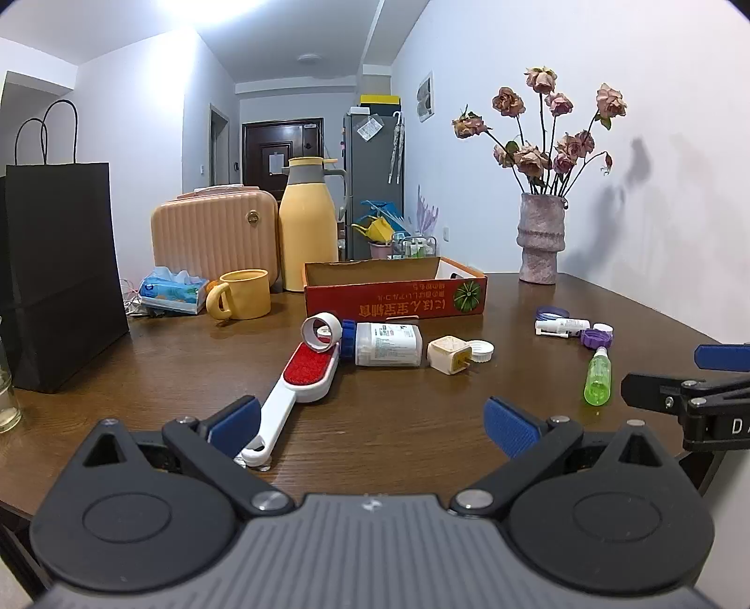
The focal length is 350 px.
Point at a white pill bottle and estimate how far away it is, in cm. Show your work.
Position in the image: (385, 345)
Endpoints: (380, 366), (383, 323)
Size in pixels = sqrt((383 - 380)**2 + (366 - 323)**2) = 43 px
True size ~ 5.8 cm
Distance = focal length * true size / size in pixels = 350 * 5.8 / 43 = 47.2 cm
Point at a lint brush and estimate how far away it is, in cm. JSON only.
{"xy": [300, 382], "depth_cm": 36.0}
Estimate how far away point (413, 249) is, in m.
2.294
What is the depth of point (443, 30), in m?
1.739
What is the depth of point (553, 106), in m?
0.596
